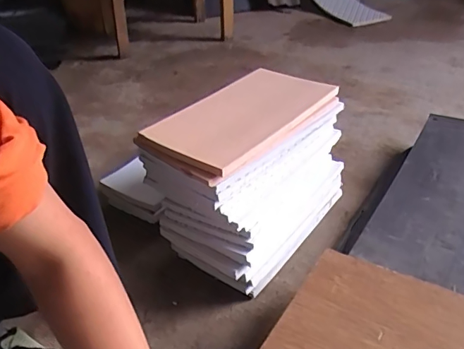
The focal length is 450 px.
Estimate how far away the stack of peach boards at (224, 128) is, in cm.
65.2
